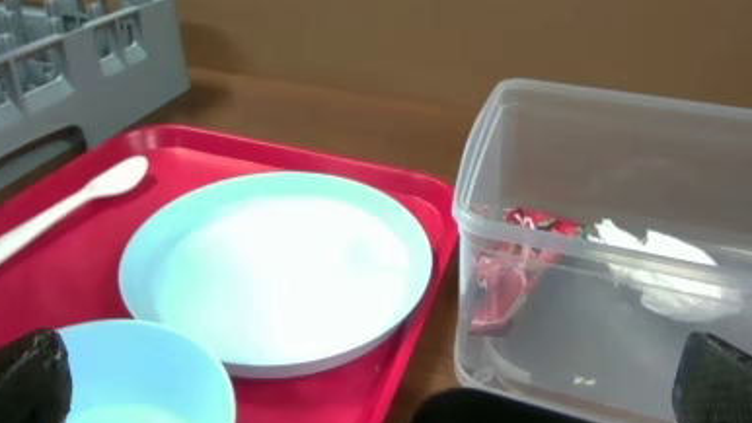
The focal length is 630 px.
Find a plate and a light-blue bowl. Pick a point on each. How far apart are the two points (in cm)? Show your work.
Plate: at (281, 264), depth ≈ 39.9 cm
Light-blue bowl: at (150, 422), depth ≈ 28.3 cm
Difference across the image ≈ 6.3 cm
Depth difference = 39.9 - 28.3 = 11.6 cm
Distance = sqrt(difference across the image^2 + depth difference^2) = sqrt(6.3^2 + 11.6^2) = 13.2 cm
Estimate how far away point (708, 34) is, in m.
0.54
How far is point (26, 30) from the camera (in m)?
0.68
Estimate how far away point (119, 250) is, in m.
0.41
